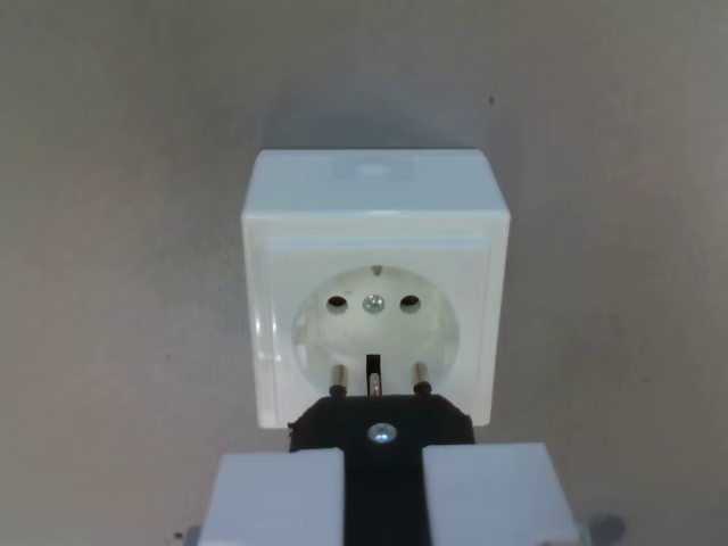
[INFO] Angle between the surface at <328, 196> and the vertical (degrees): 2
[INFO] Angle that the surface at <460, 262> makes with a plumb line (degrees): 83
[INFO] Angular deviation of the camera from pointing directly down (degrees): 26
